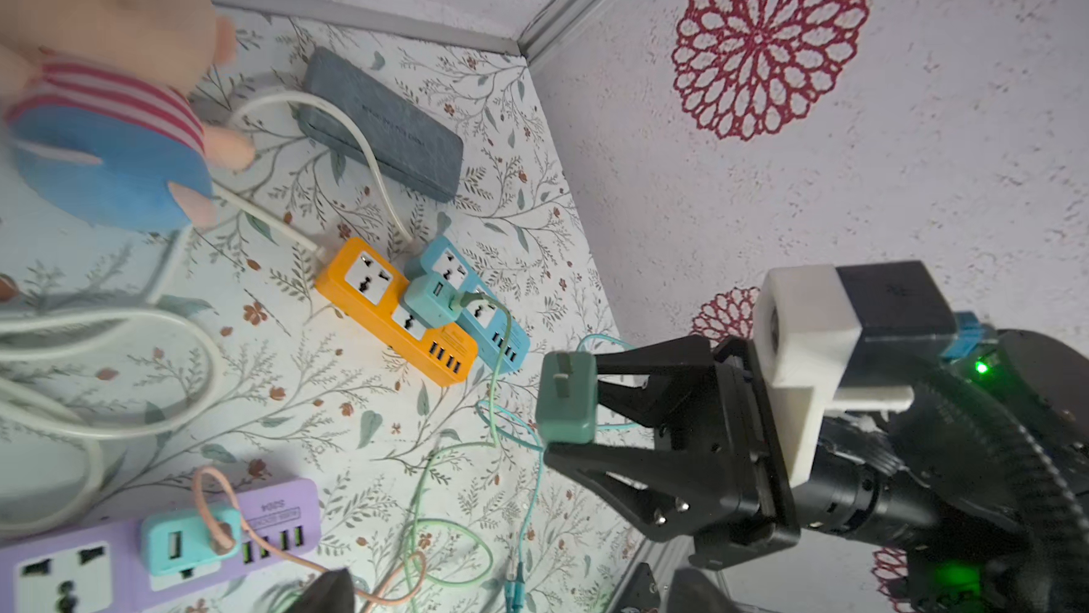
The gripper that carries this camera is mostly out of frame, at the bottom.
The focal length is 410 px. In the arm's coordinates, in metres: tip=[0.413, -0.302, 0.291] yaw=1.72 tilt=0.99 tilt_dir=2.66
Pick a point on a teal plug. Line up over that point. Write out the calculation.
Teal plug: pixel (569, 386)
Spot straight below the gripper: (268, 520)
Gap right in the picture ≈ 0.077 m
Gap up in the picture ≈ 0.062 m
Picture right, in the arm's axes = (cos(yaw), sin(yaw)) = (cos(1.72), sin(1.72)) = (-0.149, 0.989)
Picture up, in the arm's axes = (-sin(yaw), cos(yaw)) = (-0.989, -0.149)
Move = gap right · picture right + gap up · picture up = 0.077 · (-0.149, 0.989) + 0.062 · (-0.989, -0.149) = (-0.073, 0.067) m
Goal = tip + move = (0.413, -0.302) + (-0.073, 0.067) = (0.340, -0.235) m
Length of the move = √((-0.073)² + 0.067²) = 0.099 m
Lined up to begin with (within 0.02 m)? 0.099 ≥ 0.02, so no
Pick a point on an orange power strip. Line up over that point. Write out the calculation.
Orange power strip: pixel (359, 281)
Spot straight below the gripper: (268, 520)
Gap right in the picture ≈ 0.042 m
Gap up in the picture ≈ 0.173 m
Picture right, in the arm's axes = (cos(yaw), sin(yaw)) = (cos(1.72), sin(1.72)) = (-0.149, 0.989)
Picture up, in the arm's axes = (-sin(yaw), cos(yaw)) = (-0.989, -0.149)
Move = gap right · picture right + gap up · picture up = 0.042 · (-0.149, 0.989) + 0.173 · (-0.989, -0.149) = (-0.177, 0.016) m
Goal = tip + move = (0.413, -0.302) + (-0.177, 0.016) = (0.236, -0.286) m
Length of the move = √((-0.177)² + 0.016²) = 0.178 m
Lined up to begin with (within 0.02 m)? 0.178 ≥ 0.02, so no
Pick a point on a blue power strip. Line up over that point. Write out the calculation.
Blue power strip: pixel (441, 258)
Spot straight below the gripper: (268, 520)
Gap right in the picture ≈ 0.115 m
Gap up in the picture ≈ 0.216 m
Picture right, in the arm's axes = (cos(yaw), sin(yaw)) = (cos(1.72), sin(1.72)) = (-0.149, 0.989)
Picture up, in the arm's axes = (-sin(yaw), cos(yaw)) = (-0.989, -0.149)
Move = gap right · picture right + gap up · picture up = 0.115 · (-0.149, 0.989) + 0.216 · (-0.989, -0.149) = (-0.231, 0.082) m
Goal = tip + move = (0.413, -0.302) + (-0.231, 0.082) = (0.182, -0.220) m
Length of the move = √((-0.231)² + 0.082²) = 0.245 m
Lined up to begin with (within 0.02 m)? 0.245 ≥ 0.02, so no
